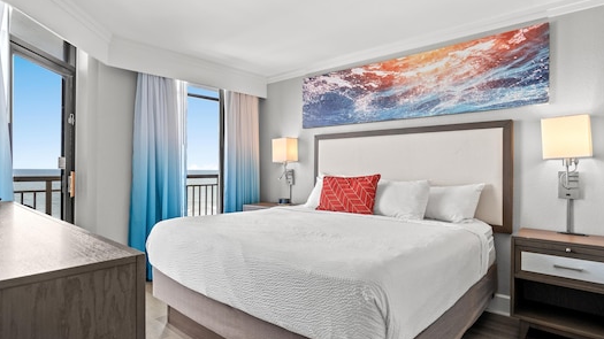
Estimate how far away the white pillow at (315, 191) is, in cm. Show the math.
Opposite edges: (323, 175), (308, 207)
Actual span ≈ 39.8 cm
Span in pixels = √((323 - 308)² + (207 - 175)²) = 35 px
Focal length ≈ 340 px
Distance = focal length · actual span / span in pixels = 340 · 39.8 / 35 = 386.6 cm
